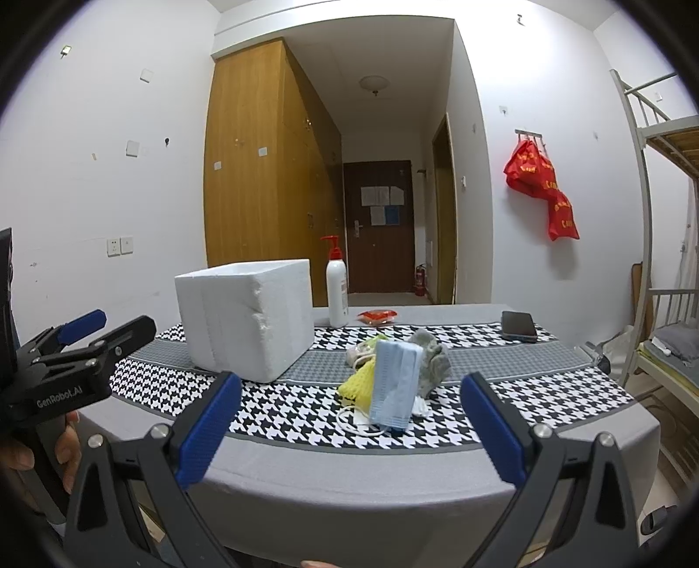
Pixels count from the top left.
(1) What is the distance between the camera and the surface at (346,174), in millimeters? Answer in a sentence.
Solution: The surface at (346,174) appears at a camera distance of 3831 mm.
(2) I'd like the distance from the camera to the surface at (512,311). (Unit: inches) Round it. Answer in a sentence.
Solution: Seen from the camera, the surface at (512,311) lies at a depth of 24 in.
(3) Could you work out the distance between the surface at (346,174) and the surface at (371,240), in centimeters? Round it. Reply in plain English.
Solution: Straight-line distance, the surface at (346,174) to the surface at (371,240): 111 cm.
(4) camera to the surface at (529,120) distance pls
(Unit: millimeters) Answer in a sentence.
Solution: The distance between the lens and the surface at (529,120) is 1087 mm.
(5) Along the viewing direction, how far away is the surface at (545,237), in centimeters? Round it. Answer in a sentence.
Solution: The range from the camera to the surface at (545,237) is 125 cm.
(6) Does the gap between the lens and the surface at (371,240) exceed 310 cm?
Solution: yep
